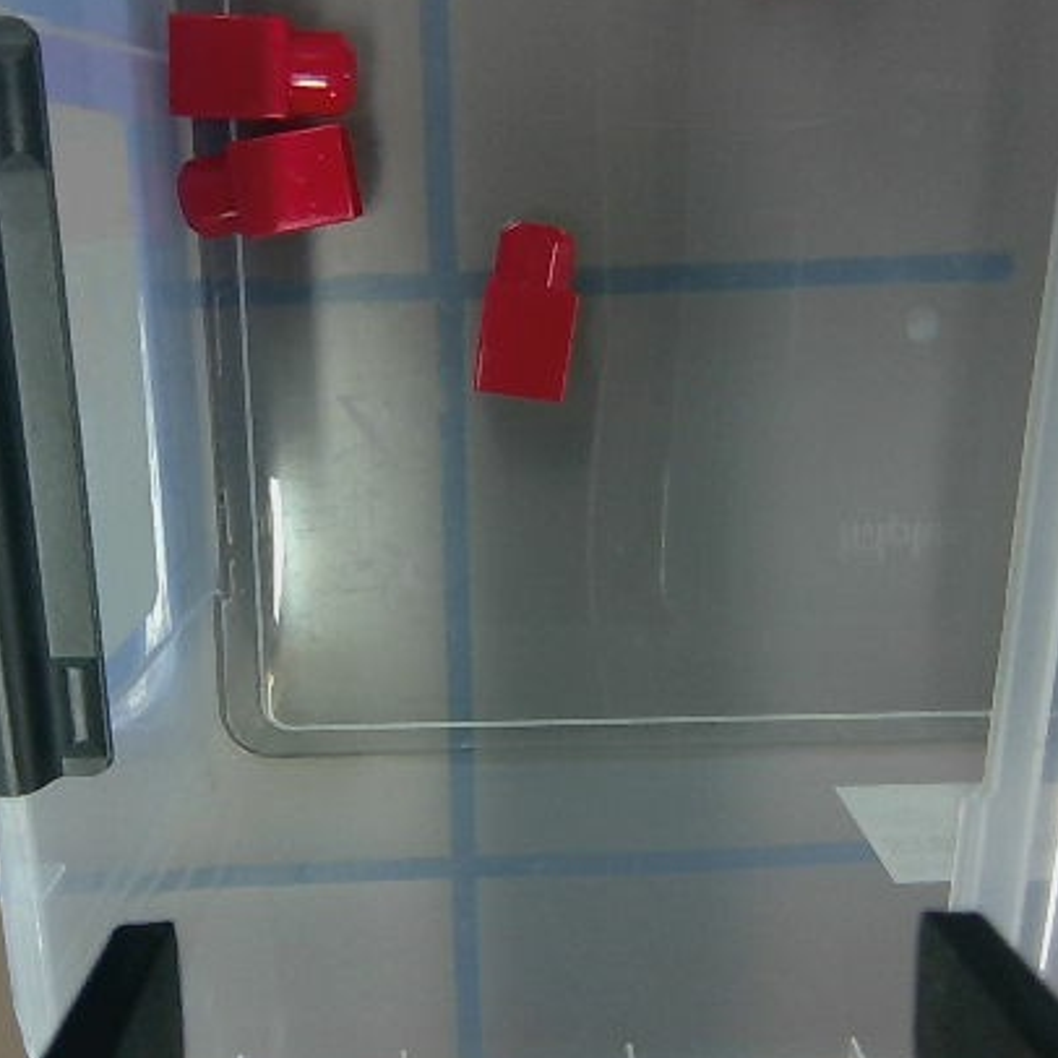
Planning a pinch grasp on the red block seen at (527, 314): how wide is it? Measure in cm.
3.2 cm.
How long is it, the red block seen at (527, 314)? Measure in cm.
5.9 cm.
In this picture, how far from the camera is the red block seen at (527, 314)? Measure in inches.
16.2 in.
